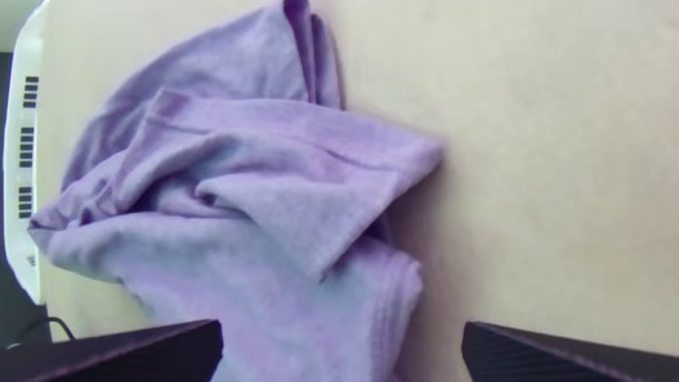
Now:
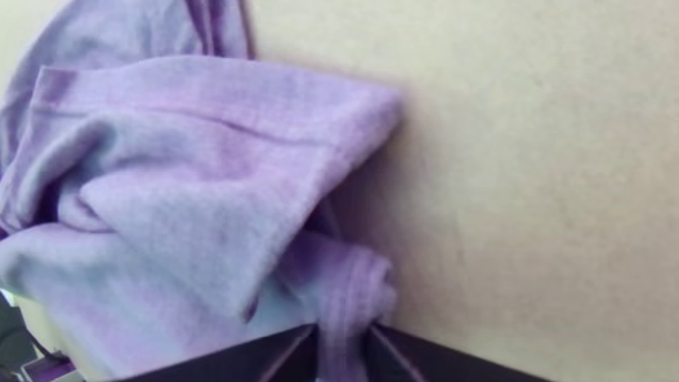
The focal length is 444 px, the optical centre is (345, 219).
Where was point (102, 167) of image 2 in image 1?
[212, 171]
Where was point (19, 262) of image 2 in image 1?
[112, 240]
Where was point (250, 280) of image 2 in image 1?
[337, 245]
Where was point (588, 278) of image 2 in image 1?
[553, 263]
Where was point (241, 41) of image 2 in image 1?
[336, 97]
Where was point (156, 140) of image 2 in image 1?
[277, 154]
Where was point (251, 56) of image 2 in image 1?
[342, 107]
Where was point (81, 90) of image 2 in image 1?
[194, 112]
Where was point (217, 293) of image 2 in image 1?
[307, 256]
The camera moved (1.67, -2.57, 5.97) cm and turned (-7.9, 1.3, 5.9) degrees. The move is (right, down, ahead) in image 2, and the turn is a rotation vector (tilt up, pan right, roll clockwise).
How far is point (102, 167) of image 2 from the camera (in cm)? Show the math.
Match in image 1: (212, 171)
Lens distortion: too large to triangulate
Depth by eye ≈ 14.3 cm
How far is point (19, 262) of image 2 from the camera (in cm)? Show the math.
Match in image 1: (112, 240)
Lens distortion: too large to triangulate
Depth by eye ≈ 18.1 cm
